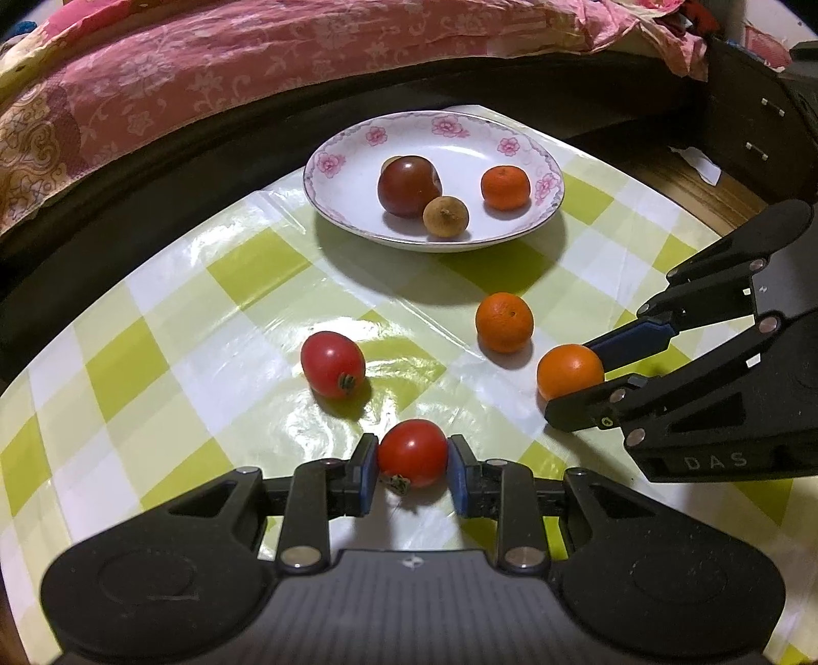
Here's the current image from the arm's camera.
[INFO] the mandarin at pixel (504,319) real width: 3.0 cm
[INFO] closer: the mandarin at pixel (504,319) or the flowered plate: the mandarin
